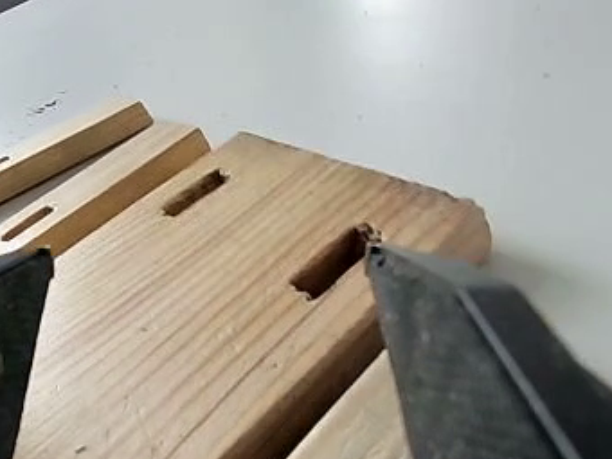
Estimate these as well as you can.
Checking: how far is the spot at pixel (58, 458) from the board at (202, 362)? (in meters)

0.049 meters

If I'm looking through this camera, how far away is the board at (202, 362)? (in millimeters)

167 millimeters

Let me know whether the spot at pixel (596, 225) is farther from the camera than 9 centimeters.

yes

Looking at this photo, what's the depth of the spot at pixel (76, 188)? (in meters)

0.284 meters

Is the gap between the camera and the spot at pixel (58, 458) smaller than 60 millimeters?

no

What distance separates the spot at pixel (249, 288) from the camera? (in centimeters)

18.9 centimeters

